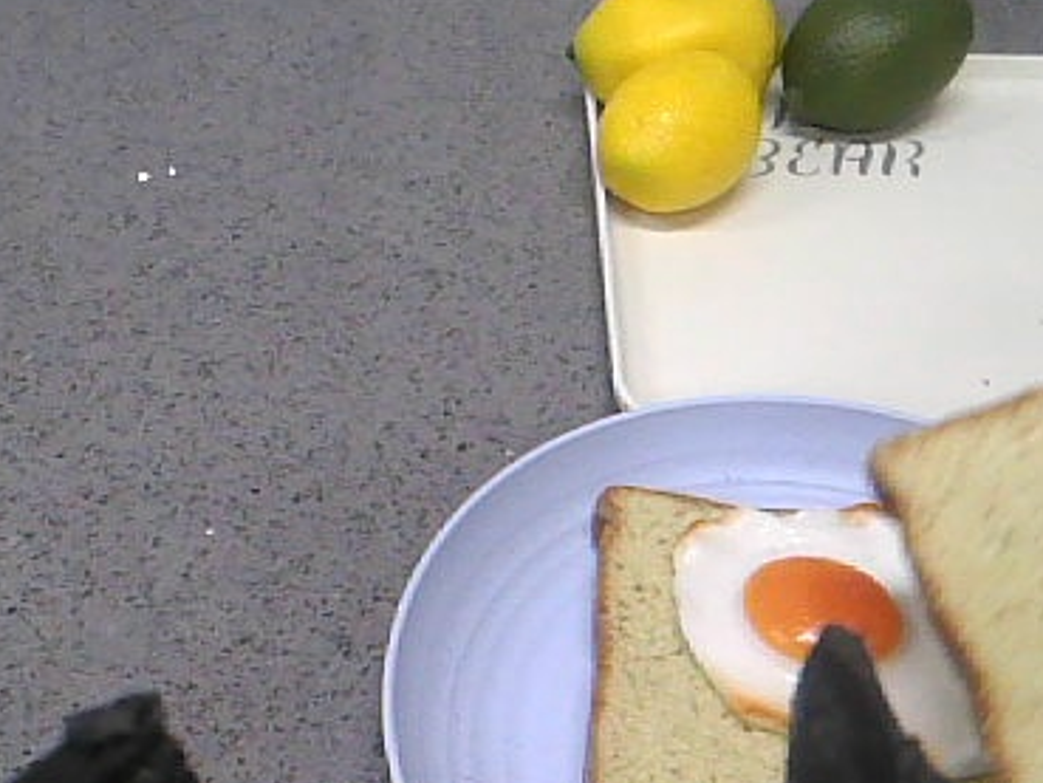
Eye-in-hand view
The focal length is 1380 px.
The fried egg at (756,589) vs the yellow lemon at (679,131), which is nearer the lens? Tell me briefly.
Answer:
The fried egg, I think.
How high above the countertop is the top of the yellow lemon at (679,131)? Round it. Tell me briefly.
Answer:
Its top is 2 in up.
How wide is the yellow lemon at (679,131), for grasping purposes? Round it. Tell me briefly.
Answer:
It measures about 3 in.
